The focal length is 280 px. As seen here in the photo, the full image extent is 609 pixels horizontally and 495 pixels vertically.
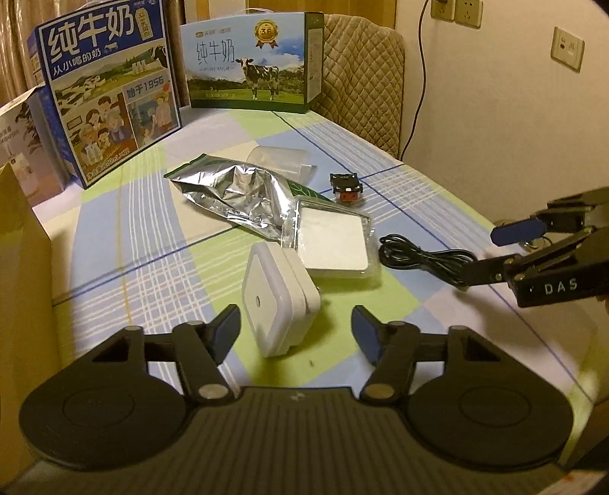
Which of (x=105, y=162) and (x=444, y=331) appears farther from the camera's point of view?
(x=105, y=162)

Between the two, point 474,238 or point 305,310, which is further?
point 474,238

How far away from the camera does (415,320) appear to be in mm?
209

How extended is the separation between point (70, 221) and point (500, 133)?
955 mm

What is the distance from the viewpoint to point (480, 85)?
1.887 feet

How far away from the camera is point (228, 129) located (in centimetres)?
46.5

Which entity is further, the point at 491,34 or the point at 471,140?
the point at 471,140

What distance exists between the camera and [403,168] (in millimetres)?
373

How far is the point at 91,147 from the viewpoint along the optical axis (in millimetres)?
336

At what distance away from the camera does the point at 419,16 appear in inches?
23.86

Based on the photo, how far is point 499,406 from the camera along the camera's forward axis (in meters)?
0.044

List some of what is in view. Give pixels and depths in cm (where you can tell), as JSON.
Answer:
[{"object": "crinkled silver foil bag", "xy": [235, 194], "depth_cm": 28.1}, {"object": "white charger", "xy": [279, 300], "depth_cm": 15.8}, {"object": "clear-wrapped white square pack", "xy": [335, 244]}]

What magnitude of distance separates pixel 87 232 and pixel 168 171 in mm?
149

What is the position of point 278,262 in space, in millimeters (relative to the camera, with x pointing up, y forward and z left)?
(-13, 175, 12)

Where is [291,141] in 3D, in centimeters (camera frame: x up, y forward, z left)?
(15.5, 42.7, 1.0)

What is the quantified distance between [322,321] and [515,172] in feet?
2.416

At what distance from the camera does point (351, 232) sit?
0.761 ft

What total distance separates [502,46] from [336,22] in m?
0.448
